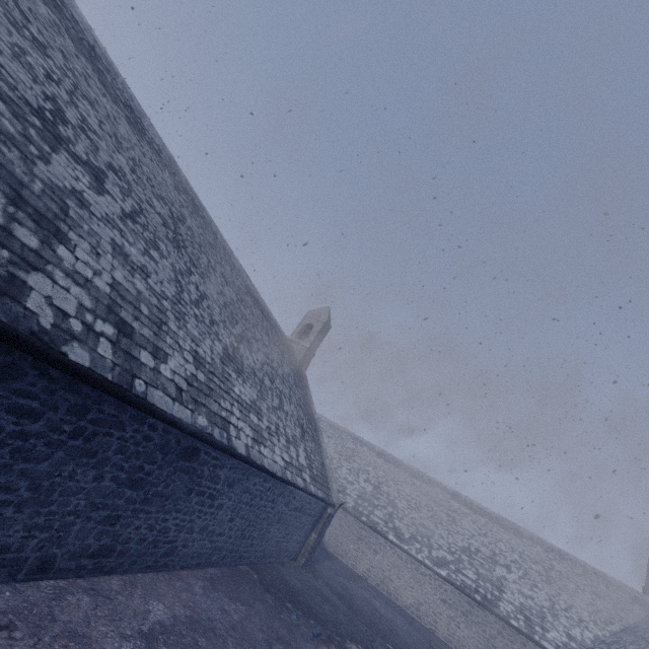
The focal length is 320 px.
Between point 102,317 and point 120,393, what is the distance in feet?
3.91

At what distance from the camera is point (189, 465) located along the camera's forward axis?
22.5 feet

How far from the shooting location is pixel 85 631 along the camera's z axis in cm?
462

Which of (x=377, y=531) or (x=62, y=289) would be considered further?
(x=377, y=531)

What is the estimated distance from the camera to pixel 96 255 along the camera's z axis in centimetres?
531

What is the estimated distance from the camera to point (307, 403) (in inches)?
750

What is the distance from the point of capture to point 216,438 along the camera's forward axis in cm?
704

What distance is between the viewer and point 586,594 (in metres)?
21.7

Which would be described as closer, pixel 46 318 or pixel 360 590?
pixel 46 318

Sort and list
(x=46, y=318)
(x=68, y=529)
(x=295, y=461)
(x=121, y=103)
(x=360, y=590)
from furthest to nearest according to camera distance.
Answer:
(x=360, y=590)
(x=295, y=461)
(x=121, y=103)
(x=68, y=529)
(x=46, y=318)

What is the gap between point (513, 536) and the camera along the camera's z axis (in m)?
25.3

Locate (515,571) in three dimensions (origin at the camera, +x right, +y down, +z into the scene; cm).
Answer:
(1310, 1692, 2223)

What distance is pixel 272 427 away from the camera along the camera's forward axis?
11.1 meters

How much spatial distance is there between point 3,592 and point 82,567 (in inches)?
48.6

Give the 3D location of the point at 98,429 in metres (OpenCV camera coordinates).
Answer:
(-3.42, 1.59, 4.91)

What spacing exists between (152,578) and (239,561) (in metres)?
4.20

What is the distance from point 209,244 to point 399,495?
81.7ft

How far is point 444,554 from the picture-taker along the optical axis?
22.3 meters

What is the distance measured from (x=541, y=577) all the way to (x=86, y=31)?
35.1m

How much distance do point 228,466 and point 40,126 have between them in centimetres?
759

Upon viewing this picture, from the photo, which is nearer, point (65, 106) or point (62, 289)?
point (62, 289)

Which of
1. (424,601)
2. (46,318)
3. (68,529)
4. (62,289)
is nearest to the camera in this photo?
(46,318)

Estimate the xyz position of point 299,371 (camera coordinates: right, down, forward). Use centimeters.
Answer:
(-153, 290, 1997)
